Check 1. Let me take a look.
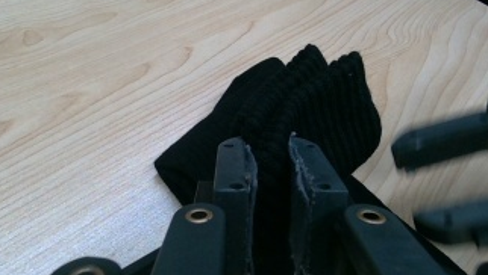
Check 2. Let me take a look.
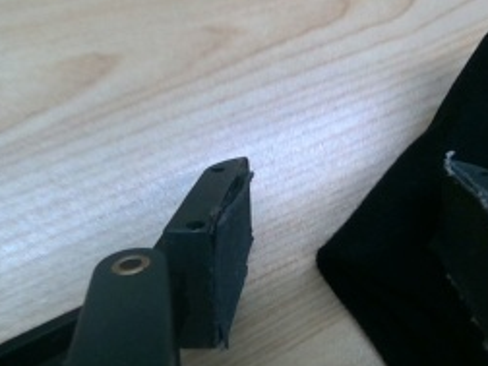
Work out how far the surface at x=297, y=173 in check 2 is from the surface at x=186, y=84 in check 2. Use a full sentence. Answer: Measured in 3D, the distance from the surface at x=297, y=173 in check 2 to the surface at x=186, y=84 in check 2 is 4.2 cm.
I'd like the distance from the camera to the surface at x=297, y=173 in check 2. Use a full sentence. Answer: The estimated depth of the surface at x=297, y=173 in check 2 from the camera is 11.9 cm.
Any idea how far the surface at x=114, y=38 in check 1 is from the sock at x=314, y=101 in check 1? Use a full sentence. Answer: The surface at x=114, y=38 in check 1 and the sock at x=314, y=101 in check 1 sit about 15.1 cm from each other.
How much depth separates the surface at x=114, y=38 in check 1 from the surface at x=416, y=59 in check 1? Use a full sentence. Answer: How much farther the surface at x=416, y=59 in check 1 is than the surface at x=114, y=38 in check 1 from the camera: 6.1 cm.
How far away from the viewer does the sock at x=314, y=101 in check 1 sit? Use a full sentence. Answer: The estimated depth of the sock at x=314, y=101 in check 1 from the camera is 13.3 cm.
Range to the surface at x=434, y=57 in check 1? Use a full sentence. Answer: The surface at x=434, y=57 in check 1 sits 28.5 cm from the camera.
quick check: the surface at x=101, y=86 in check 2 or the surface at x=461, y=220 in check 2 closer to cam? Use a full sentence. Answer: From the camera's viewpoint, the closer of the surface at x=101, y=86 in check 2 and the surface at x=461, y=220 in check 2 is the surface at x=461, y=220 in check 2.
